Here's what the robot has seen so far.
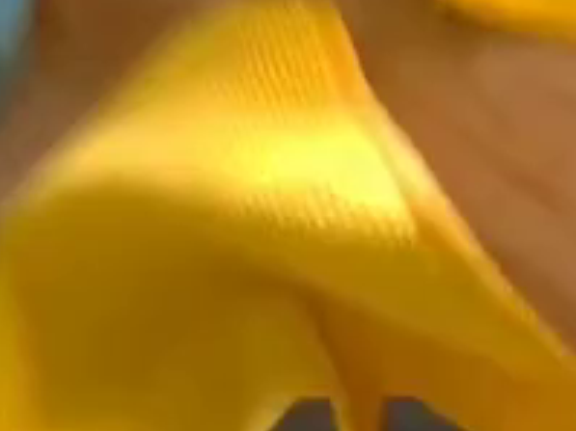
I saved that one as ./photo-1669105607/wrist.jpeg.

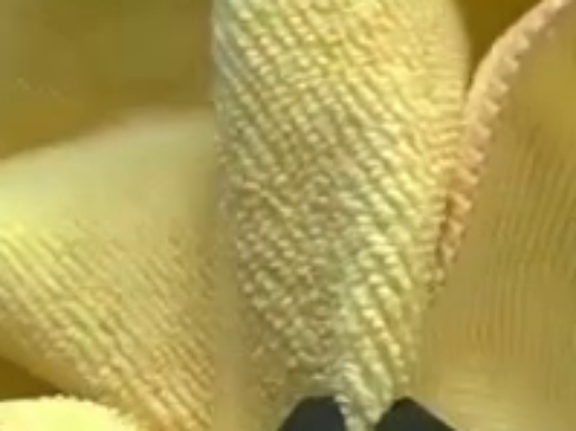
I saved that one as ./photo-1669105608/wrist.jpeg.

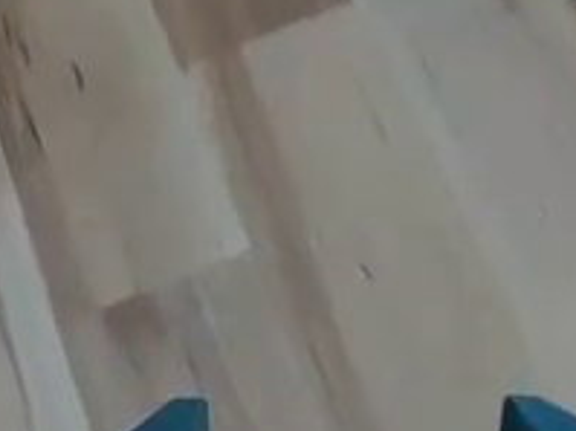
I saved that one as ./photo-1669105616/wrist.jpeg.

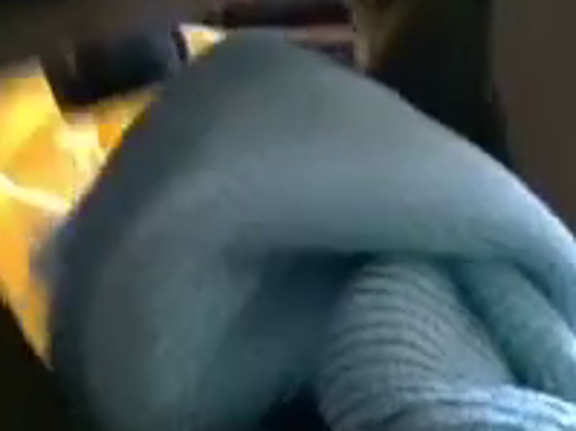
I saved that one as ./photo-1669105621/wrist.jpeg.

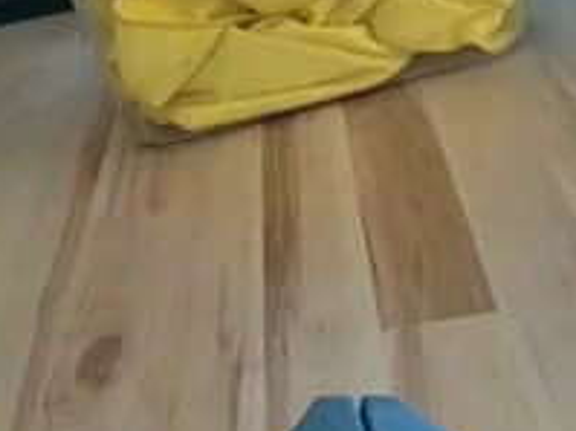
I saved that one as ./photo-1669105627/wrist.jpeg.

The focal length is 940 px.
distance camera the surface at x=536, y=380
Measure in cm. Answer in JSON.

{"answer_cm": 31.3}

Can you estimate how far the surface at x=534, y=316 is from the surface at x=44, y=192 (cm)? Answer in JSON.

{"answer_cm": 27.0}

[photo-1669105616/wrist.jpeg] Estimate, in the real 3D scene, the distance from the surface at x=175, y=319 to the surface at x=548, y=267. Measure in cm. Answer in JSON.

{"answer_cm": 7.8}

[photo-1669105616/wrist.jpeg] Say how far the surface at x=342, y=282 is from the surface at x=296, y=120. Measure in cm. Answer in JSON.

{"answer_cm": 4.0}

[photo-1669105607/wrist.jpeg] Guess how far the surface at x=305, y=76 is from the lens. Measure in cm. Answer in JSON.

{"answer_cm": 18.8}

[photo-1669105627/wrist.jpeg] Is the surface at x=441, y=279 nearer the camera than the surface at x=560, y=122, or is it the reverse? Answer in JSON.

{"answer": "surface at x=441, y=279"}

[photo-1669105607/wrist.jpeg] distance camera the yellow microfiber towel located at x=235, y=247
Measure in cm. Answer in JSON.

{"answer_cm": 17.8}

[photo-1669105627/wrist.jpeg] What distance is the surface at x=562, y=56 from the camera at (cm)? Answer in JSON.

{"answer_cm": 51.7}

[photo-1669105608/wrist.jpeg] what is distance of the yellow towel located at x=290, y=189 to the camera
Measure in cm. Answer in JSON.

{"answer_cm": 11.5}

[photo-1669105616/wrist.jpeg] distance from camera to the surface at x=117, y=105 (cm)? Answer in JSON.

{"answer_cm": 21.7}

